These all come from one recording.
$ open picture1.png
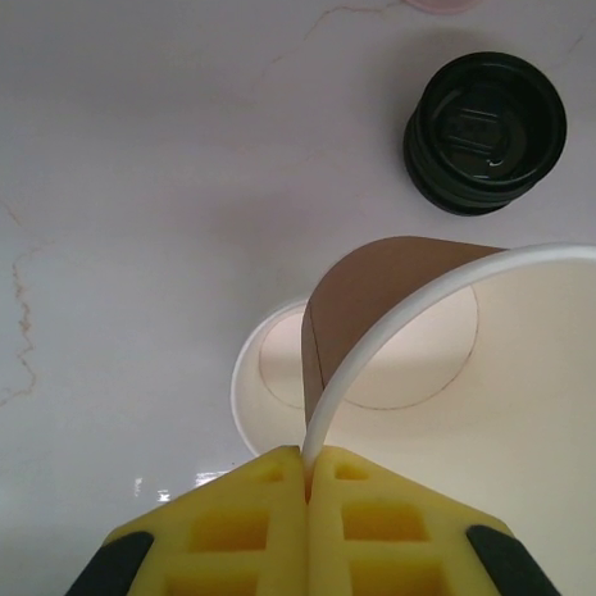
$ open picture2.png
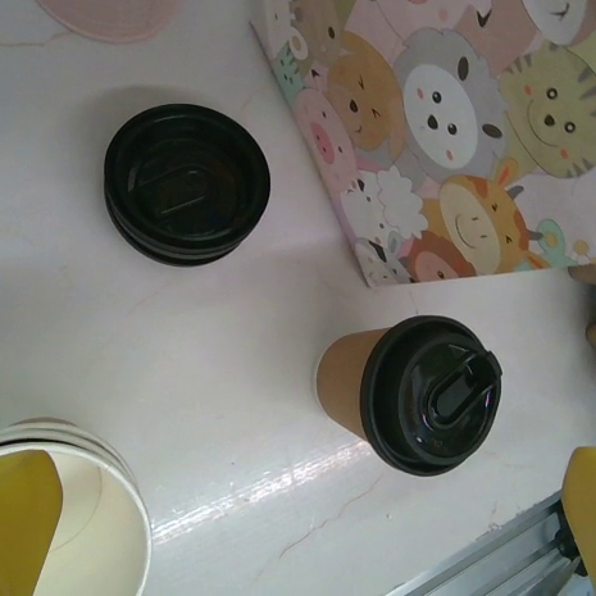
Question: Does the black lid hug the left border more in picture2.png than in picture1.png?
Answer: yes

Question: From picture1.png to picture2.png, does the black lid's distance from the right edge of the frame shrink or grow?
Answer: grow

